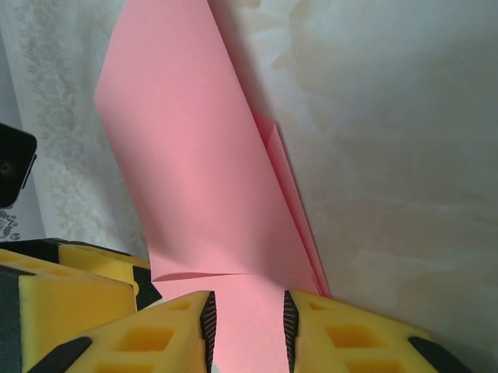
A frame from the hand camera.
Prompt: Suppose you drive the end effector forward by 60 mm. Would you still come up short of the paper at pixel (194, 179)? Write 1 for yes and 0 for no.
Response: 0

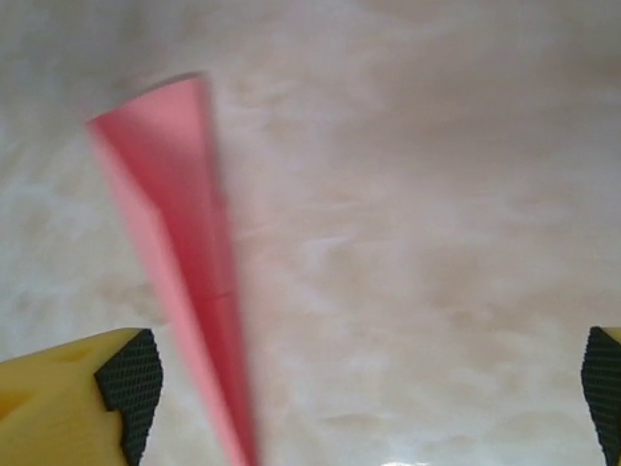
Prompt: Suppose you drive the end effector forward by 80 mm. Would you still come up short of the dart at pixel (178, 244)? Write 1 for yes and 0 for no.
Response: 1

